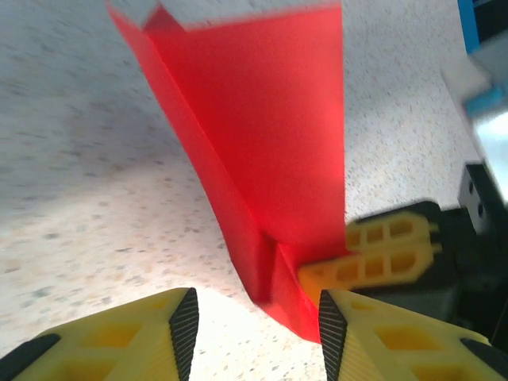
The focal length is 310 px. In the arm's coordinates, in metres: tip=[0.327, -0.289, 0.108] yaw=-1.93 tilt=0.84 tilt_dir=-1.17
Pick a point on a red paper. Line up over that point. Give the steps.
Red paper: pixel (249, 90)
Spot straight below the gripper: (148, 261)
Offset right in the picture ~ 0.001 m
Offset up in the picture ~ 0.068 m
Picture right, in the arm's axes = (cos(yaw), sin(yaw)) = (cos(-1.93), sin(-1.93)) = (-0.352, -0.936)
Picture up, in the arm's axes = (-sin(yaw), cos(yaw)) = (0.936, -0.352)
Move = offset right * picture right + offset up * picture up = 0.001 * (-0.352, -0.936) + 0.068 * (0.936, -0.352) = (0.063, -0.025) m
Target = tip + move = (0.327, -0.289) + (0.063, -0.025) = (0.390, -0.314) m
Length of the move = sqrt(0.063**2 + (-0.025)**2) = 0.068 m
Already lined up (within 0.02 m)? 0.068 >= 0.02, so no
